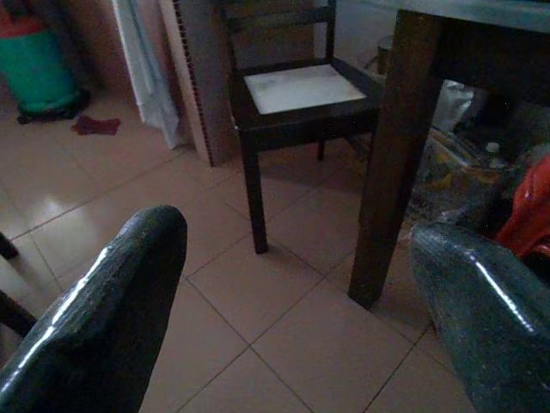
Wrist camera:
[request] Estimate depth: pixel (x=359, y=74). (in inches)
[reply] From the viewpoint of this photo, pixel (x=359, y=74) is 37.4 in away.
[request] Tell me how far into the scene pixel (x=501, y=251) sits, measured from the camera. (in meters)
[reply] Measured from the camera, pixel (x=501, y=251) is 0.075 m away.
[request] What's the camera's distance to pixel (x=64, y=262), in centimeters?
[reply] Along the camera's viewing axis, pixel (x=64, y=262) is 105.3 cm out.
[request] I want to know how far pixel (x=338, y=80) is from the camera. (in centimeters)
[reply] The z-distance from the camera to pixel (x=338, y=80) is 92.5 cm.
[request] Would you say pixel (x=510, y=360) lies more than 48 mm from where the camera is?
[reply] yes
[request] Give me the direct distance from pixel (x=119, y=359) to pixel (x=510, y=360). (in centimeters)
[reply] Taking depth into account, pixel (x=119, y=359) and pixel (x=510, y=360) are 7.0 cm apart.
